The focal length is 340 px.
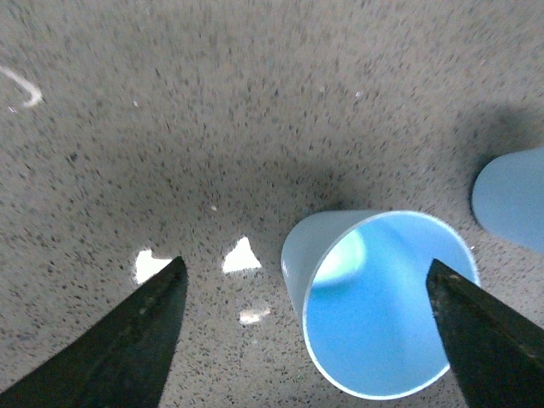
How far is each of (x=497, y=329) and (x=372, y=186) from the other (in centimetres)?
15.0

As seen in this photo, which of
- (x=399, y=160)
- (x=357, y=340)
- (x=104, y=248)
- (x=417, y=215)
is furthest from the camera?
(x=399, y=160)

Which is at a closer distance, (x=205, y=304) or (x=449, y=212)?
(x=205, y=304)

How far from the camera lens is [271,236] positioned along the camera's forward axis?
0.205 metres

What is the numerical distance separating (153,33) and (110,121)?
5.3 centimetres

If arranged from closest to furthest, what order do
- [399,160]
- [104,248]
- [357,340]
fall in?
[357,340] < [104,248] < [399,160]

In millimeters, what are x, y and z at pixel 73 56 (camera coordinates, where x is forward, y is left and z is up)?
(176, 103, 76)

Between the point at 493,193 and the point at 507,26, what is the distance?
0.387ft

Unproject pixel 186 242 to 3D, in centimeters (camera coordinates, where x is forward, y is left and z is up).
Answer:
(19.5, 4.8, -2.2)

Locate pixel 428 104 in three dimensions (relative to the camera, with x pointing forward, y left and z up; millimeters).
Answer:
(221, -101, 64)

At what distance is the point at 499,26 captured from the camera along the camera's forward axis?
229 mm

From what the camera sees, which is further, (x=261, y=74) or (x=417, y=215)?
(x=261, y=74)

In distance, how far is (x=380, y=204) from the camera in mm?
219

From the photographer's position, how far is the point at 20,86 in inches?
6.78

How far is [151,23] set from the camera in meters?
0.184

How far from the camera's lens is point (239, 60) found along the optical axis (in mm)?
194

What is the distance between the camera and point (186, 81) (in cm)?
18.9

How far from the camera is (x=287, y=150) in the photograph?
8.02 inches

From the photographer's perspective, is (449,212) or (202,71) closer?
(202,71)

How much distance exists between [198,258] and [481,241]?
194 millimetres

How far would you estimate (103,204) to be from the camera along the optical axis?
0.184 m

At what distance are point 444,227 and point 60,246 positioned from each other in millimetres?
187

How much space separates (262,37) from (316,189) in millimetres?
94
